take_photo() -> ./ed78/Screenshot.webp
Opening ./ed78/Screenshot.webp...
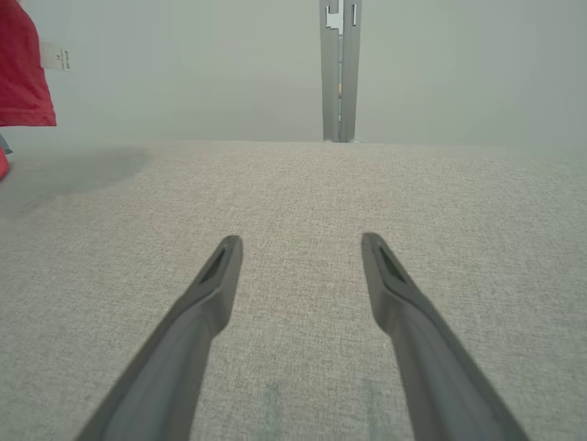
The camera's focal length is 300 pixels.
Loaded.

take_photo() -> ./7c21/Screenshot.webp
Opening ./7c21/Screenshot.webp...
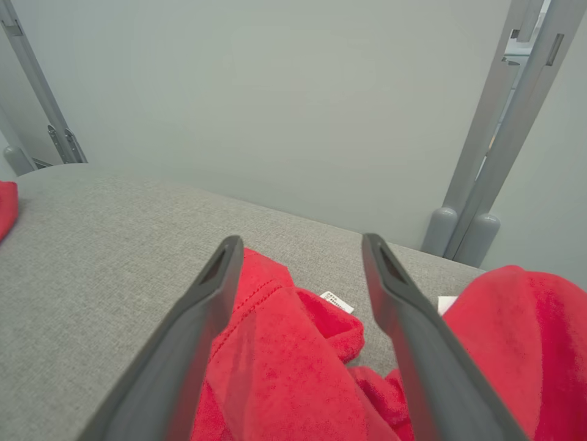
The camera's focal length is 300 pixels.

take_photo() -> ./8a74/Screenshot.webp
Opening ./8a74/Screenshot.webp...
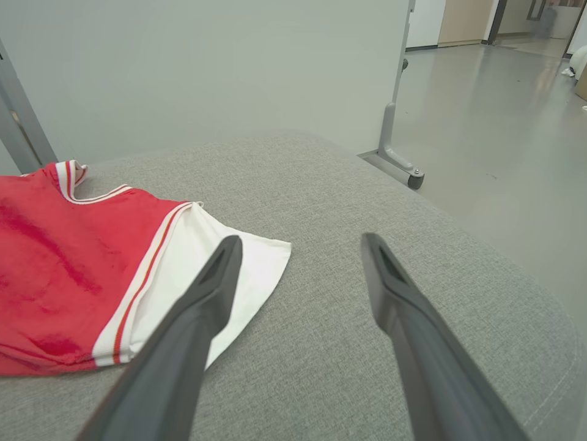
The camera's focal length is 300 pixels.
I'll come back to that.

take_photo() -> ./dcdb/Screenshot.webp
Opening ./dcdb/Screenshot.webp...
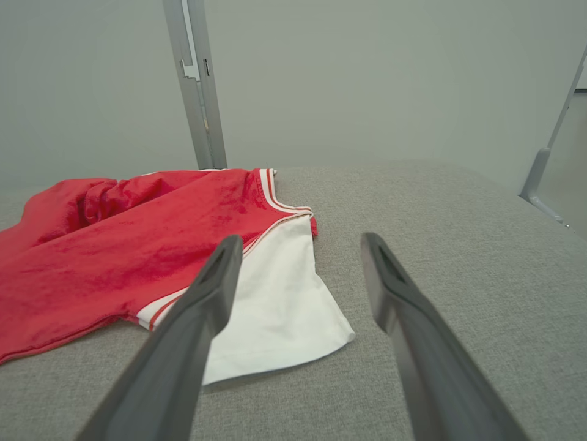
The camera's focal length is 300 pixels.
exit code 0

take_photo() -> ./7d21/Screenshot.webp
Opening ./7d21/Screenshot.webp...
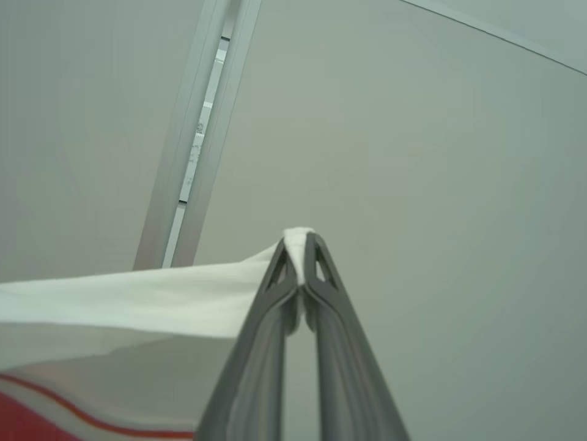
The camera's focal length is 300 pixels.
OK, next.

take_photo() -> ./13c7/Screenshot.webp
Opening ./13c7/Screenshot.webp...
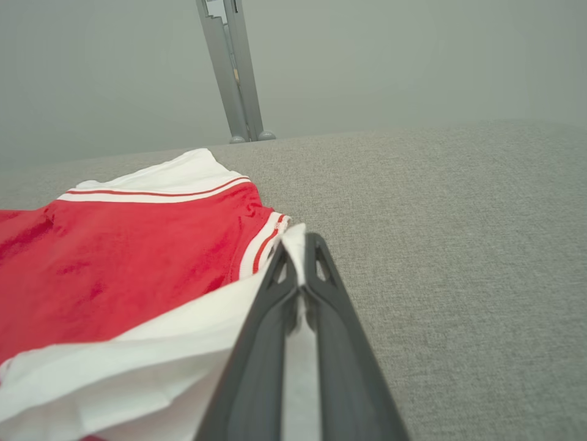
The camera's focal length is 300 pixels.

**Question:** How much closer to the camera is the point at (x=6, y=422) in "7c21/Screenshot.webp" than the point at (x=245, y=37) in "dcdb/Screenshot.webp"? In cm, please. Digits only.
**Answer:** 48.9

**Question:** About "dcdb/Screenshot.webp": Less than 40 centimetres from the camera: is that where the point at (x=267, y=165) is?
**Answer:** No.

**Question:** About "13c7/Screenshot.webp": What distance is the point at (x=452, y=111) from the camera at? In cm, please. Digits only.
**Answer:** 65.7

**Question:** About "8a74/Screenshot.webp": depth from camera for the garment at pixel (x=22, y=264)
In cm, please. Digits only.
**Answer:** 21.6

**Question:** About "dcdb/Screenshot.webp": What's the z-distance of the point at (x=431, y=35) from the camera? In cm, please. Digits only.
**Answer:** 69.5

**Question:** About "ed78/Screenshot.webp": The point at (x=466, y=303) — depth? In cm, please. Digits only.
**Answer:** 18.3

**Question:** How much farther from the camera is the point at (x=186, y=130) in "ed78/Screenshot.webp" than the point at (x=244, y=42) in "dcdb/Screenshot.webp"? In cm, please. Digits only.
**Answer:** 11.3

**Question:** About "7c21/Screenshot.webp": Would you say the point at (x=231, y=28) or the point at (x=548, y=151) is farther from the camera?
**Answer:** point at (x=231, y=28)

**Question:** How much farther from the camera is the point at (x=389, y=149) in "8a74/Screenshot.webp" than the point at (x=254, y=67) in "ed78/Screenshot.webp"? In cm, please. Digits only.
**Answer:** 49.7

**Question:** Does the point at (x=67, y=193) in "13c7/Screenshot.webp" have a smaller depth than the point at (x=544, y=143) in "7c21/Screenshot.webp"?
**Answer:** Yes.

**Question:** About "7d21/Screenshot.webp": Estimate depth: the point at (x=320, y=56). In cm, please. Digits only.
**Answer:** 47.9

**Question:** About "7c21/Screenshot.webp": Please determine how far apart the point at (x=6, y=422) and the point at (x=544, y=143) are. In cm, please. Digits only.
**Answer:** 59.7

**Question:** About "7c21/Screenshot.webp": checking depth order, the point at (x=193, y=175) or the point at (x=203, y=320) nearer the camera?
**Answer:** point at (x=203, y=320)

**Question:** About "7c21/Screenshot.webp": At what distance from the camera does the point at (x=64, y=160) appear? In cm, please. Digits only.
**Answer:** 84.5

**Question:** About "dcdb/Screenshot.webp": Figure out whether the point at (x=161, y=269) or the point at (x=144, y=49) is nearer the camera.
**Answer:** point at (x=161, y=269)

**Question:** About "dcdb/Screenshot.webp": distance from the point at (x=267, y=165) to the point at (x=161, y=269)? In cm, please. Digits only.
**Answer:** 58.0

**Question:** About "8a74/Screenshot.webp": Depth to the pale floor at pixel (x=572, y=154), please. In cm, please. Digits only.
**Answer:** 147.3

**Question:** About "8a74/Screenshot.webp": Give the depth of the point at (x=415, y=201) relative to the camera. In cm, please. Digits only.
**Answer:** 33.5

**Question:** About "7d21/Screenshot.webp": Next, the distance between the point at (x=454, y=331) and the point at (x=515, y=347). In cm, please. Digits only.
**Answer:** 12.9

